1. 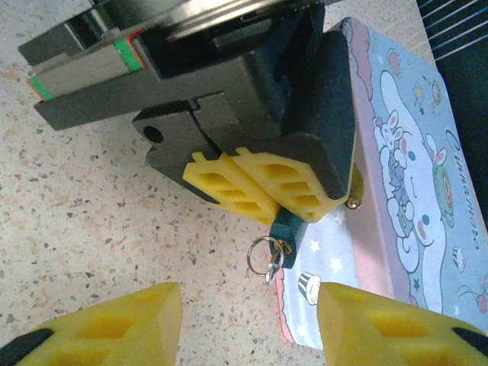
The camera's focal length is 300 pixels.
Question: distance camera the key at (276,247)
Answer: ~12.1 centimeters

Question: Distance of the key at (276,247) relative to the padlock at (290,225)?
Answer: ~1.3 centimeters

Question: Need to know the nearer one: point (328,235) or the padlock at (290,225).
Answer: the padlock at (290,225)

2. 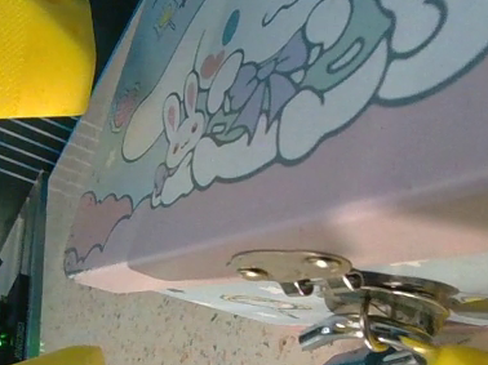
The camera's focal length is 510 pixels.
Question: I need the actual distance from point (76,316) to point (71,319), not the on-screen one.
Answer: ~0.9 centimeters

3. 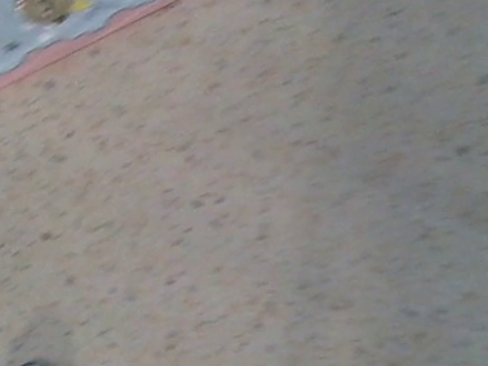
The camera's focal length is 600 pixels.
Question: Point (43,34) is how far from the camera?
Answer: ~27.1 centimeters

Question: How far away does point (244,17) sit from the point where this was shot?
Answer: ~28.0 centimeters

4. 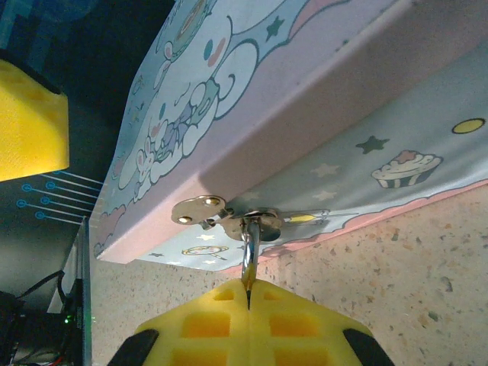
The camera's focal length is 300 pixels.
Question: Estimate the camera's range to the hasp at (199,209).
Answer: ~8.7 centimeters

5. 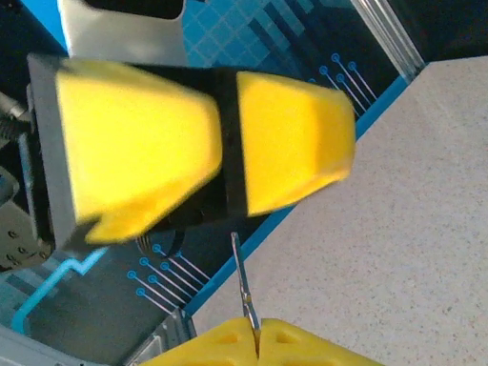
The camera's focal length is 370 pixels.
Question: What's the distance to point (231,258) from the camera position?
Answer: ~80.1 centimeters

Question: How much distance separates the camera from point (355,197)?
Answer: ~62.1 centimeters

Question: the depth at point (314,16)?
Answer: ~76.3 centimeters

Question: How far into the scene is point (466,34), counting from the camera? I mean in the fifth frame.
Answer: ~66.7 centimeters

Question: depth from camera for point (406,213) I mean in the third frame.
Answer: ~24.1 centimeters

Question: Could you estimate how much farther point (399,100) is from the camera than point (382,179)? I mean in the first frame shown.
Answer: ~2.9 centimeters

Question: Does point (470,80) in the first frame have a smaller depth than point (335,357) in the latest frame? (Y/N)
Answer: N

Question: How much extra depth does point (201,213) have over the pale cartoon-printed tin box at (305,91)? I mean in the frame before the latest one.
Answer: ~3.7 centimeters

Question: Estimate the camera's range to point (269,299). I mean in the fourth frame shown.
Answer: ~7.7 centimeters

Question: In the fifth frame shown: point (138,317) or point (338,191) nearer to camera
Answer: point (338,191)

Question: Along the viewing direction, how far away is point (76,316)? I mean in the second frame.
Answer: ~35.2 centimeters

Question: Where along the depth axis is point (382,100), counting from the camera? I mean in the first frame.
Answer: ~15.4 centimeters

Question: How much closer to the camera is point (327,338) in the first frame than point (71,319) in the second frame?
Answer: 27.3 centimeters

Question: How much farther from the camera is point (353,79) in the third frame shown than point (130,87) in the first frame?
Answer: 19.6 centimeters

